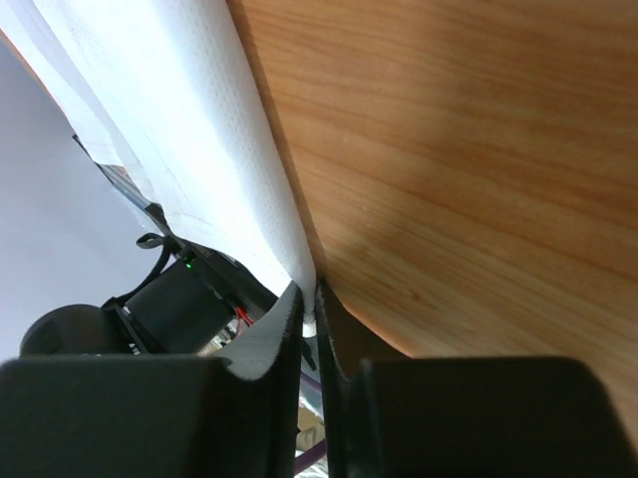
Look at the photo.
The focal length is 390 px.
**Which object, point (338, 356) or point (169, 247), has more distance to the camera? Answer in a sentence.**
Point (169, 247) is deeper.

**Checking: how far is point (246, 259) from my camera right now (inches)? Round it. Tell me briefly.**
Maybe 7 inches.

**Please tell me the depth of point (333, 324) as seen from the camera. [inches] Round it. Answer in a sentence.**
It's roughly 4 inches from the lens.

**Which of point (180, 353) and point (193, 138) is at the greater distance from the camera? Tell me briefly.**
Point (180, 353), I'd say.

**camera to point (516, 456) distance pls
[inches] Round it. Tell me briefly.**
1 inch.

